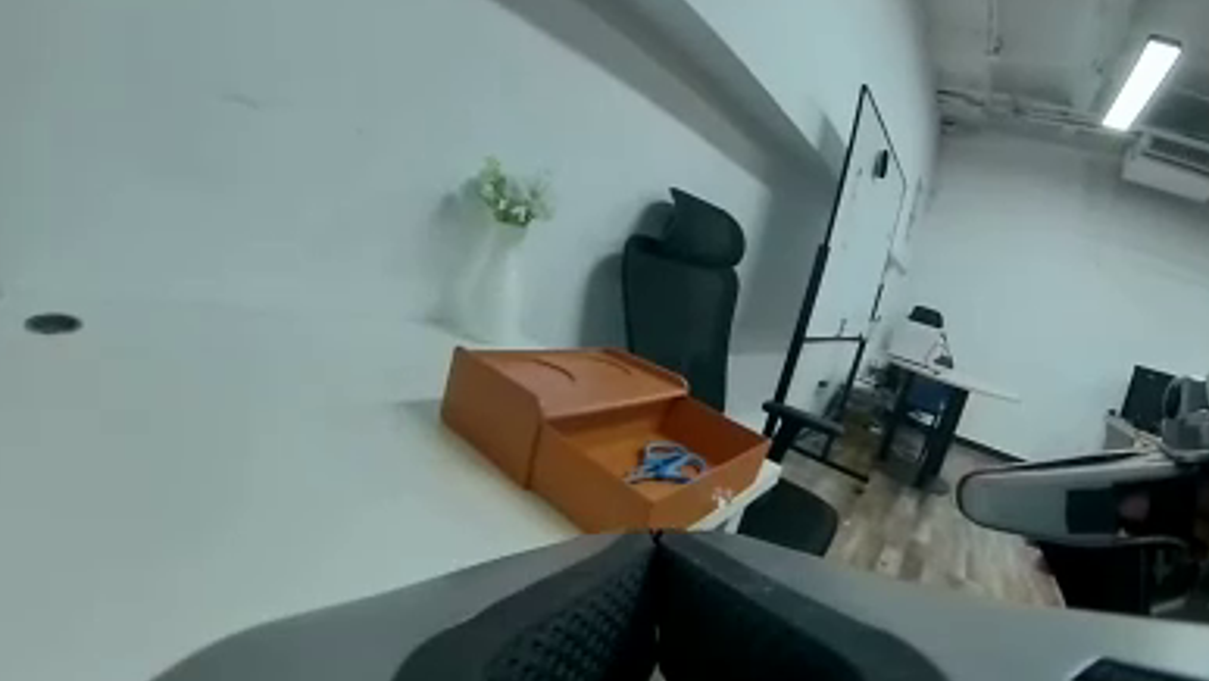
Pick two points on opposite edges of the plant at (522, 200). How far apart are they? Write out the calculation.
Real span ≈ 14.0 cm
Edge pixels: (476, 182), (552, 212)
Span in the image = √((552 - 476)² + (212 - 182)²) = 82 px
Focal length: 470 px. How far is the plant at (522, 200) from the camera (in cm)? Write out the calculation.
Depth = focal length · real span / span in the image = 470 · 14.0 / 82 = 80.2 cm
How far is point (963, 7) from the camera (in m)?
2.721
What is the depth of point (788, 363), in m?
1.604
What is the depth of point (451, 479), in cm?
37.2
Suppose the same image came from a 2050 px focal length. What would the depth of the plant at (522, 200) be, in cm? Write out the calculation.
Depth = focal length · real span / span in the image = 2050 · 14.0 / 82 = 350.0 cm
